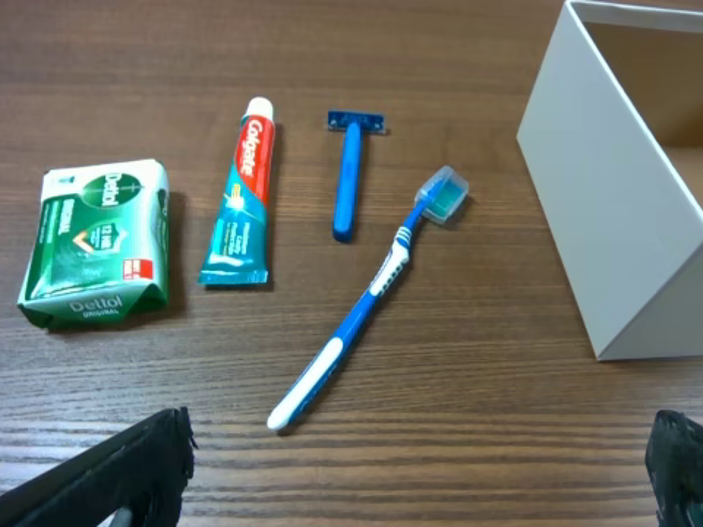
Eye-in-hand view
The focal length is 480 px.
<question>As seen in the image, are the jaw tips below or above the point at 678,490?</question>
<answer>In the image, the jaw tips are above the point at 678,490.</answer>
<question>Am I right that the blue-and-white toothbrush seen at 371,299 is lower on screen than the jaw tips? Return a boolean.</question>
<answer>False.</answer>
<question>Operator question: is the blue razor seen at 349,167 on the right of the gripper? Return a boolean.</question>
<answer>false</answer>
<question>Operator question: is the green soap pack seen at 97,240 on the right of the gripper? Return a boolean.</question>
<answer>false</answer>
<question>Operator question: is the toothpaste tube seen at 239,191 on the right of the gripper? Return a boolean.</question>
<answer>false</answer>
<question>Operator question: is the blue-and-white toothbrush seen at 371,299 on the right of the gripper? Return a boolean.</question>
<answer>false</answer>
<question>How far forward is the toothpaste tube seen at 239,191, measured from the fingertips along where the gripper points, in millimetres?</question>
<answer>Around 189 millimetres to go.</answer>
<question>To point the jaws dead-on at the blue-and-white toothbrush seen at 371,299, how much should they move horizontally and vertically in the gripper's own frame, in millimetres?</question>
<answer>It's 27 millimetres to the left and 51 millimetres down in the gripper's frame.</answer>
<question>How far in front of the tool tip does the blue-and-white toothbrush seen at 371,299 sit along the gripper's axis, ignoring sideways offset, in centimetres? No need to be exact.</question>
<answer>I'd say 14 centimetres.</answer>
